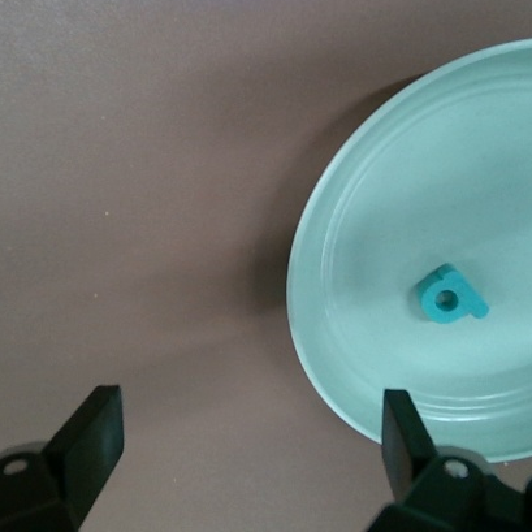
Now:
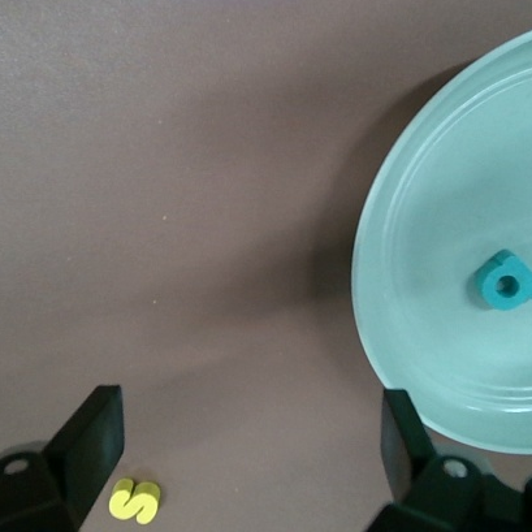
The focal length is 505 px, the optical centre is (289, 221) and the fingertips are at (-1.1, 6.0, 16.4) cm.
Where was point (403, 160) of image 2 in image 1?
[347, 170]
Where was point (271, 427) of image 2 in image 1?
[209, 422]
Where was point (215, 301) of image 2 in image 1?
[155, 298]
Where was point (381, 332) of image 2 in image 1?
[318, 338]
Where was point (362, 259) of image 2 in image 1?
[297, 267]
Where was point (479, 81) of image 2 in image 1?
[428, 95]
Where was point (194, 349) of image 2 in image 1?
[134, 344]
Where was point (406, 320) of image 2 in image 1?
[345, 328]
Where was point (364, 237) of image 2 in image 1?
[301, 245]
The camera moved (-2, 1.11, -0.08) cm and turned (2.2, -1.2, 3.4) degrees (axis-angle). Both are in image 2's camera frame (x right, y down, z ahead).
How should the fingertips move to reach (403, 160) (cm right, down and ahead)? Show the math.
Match in image 1: (347, 170)
Lens distortion: small
Without the rotation = (347, 170) rotated by (-2.2, 1.2, -3.4) degrees = (355, 186)
Shift in x = 355 - 403 = -48 px
Pixels from centre = 355 - 289 = 66 px
Depth = (focal length × move right - pixels from centre × move ahead) / shift = (505 × (-2) - 66 × (-0.08)) / (-48) = (-1010 - (-5.28)) / (-48) = -1004.72 / (-48) = 20.9 cm
Right of the camera = (x - centre x) × depth / focal length = (403 - 289) × 20.9 / 505 = 4.7 cm
Down from the camera = (y - centre y) × depth / focal length = (160 - 221) × 20.9 / 505 = -2.5 cm
From the fingertips = (right, down, depth) - fingertips = (4.7, -2.5, 20.9) - (-1.1, 6.0, 16.4) = (5.8, -8.5, 4.5) cm
If I closed now, would that point be between the fingertips? no
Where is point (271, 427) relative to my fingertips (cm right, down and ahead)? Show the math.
Match in image 1: (209, 422)
Lens distortion: small
Without the rotation = (209, 422) rotated by (-2.2, 1.2, -3.4) degrees = (231, 448)
Shift in x = 231 - 271 = -40 px
Pixels from centre = 231 - 289 = -58 px
Depth = (focal length × move right - pixels from centre × move ahead) / shift = (505 × (-2) - (-58) × (-0.08)) / (-40) = (-1010 - 4.64) / (-40) = -1014.64 / (-40) = 25.4 cm
Right of the camera = (x - centre x) × depth / focal length = (271 - 289) × 25.4 / 505 = -0.9 cm
Down from the camera = (y - centre y) × depth / focal length = (427 - 221) × 25.4 / 505 = 10.4 cm
From the fingertips = (right, down, depth) - fingertips = (-0.9, 10.4, 25.4) - (-1.1, 6.0, 16.4) = (0.2, 4.4, 9.0) cm
If I closed now, would that point be between the fingertips? no
